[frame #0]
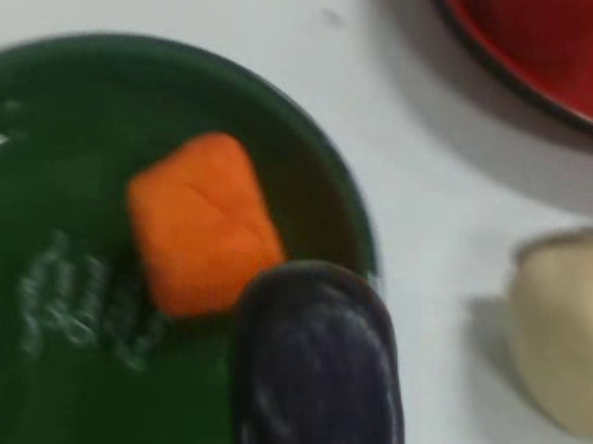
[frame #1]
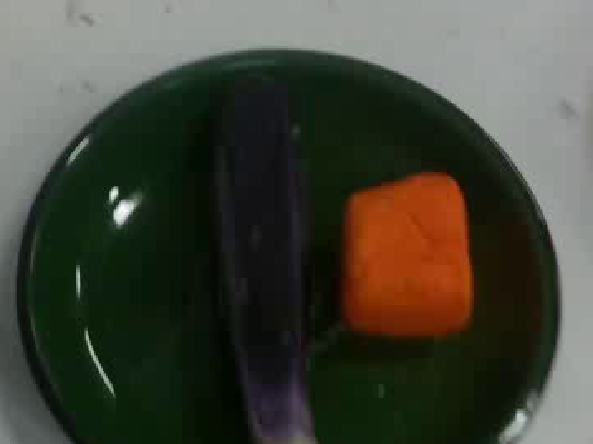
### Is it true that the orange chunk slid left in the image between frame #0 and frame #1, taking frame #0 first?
no

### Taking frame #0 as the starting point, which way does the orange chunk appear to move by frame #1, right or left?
right

